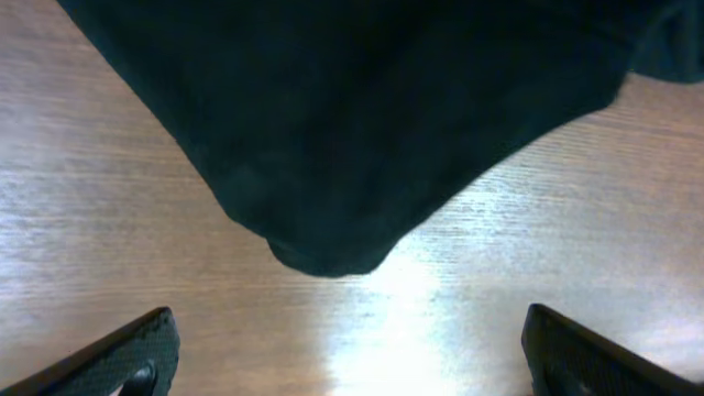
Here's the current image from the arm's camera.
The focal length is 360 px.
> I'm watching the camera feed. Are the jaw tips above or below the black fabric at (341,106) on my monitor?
Below
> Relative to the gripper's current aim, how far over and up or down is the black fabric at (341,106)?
Left 0.4 cm, then up 4.3 cm
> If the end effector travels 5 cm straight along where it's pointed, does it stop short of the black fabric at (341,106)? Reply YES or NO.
YES
